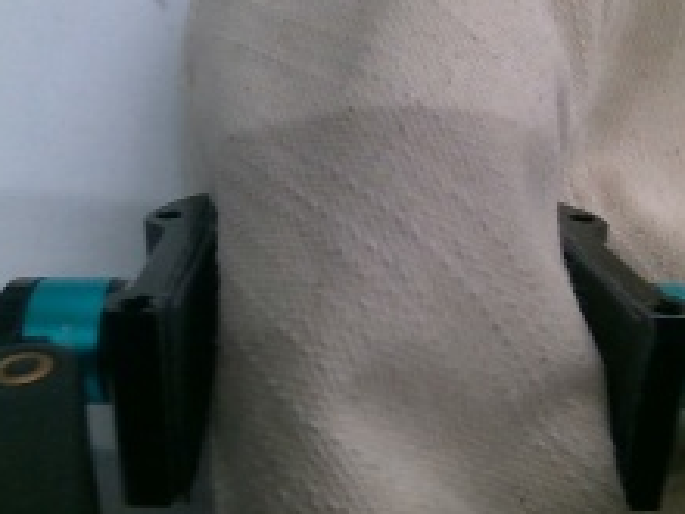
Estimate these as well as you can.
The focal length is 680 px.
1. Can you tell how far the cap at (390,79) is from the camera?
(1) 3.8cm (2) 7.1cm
(2)
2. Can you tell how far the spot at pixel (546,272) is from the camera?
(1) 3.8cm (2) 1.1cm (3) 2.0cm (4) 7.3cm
(4)
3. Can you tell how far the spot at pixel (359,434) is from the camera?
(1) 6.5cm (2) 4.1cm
(1)
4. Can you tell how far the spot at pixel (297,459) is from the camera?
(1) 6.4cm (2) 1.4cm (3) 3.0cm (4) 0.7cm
(1)
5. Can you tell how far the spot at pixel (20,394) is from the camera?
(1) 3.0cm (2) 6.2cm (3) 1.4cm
(2)
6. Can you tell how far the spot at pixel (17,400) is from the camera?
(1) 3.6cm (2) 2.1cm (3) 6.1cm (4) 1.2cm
(3)
